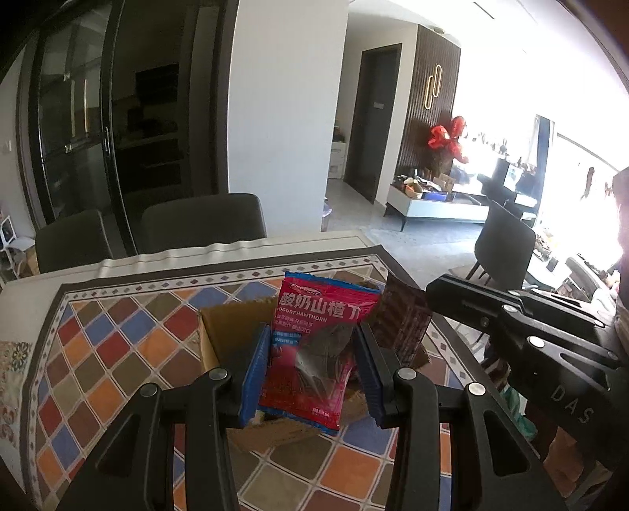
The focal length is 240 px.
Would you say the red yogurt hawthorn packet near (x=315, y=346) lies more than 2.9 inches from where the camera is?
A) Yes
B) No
A) Yes
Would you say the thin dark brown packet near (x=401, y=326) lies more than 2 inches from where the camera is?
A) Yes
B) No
A) Yes
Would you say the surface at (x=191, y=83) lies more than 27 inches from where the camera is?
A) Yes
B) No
A) Yes
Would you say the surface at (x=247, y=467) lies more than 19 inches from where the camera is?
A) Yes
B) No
B) No
